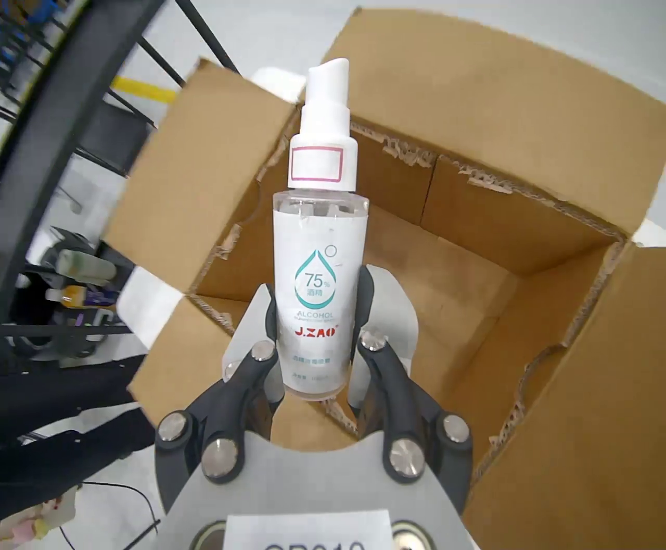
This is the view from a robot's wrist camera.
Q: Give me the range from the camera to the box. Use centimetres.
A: 18.9 cm
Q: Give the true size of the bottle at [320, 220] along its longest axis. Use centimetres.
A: 12.8 cm
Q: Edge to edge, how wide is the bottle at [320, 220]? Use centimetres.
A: 3.4 cm
